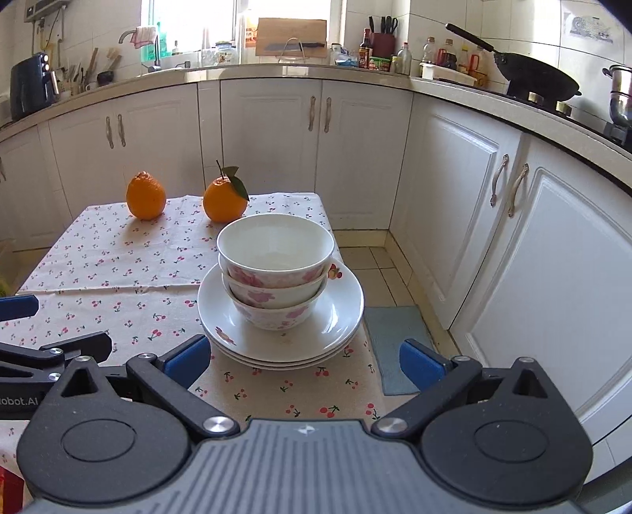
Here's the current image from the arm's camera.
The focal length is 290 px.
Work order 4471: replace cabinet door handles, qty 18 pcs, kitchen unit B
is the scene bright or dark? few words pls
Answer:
Bright, well lit
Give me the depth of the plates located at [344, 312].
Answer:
Depth: 337 millimeters.
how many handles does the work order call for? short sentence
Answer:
The work order calls for 18 pcs.
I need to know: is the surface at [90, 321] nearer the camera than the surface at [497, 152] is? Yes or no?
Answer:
Yes.
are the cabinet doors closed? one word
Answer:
Yes
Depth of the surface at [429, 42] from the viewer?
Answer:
Looks like 964 millimeters.
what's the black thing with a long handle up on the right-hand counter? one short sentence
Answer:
It's a wok-style frying pan.
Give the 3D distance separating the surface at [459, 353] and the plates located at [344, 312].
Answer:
700 millimeters
